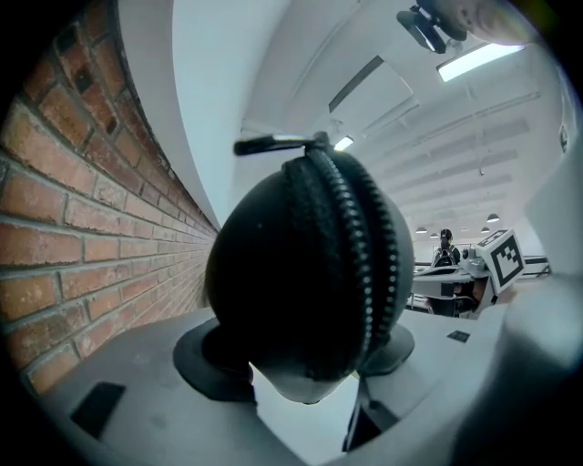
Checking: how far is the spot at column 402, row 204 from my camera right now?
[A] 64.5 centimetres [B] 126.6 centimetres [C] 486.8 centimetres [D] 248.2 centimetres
C
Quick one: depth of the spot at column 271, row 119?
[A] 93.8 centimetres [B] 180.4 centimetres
B
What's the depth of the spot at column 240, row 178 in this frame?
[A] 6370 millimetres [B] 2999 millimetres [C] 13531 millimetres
B
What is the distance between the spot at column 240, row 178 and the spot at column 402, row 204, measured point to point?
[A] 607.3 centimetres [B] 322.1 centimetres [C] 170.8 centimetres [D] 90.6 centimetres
A
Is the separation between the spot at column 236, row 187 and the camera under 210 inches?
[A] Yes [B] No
A
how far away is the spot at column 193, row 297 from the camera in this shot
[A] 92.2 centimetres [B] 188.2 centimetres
A
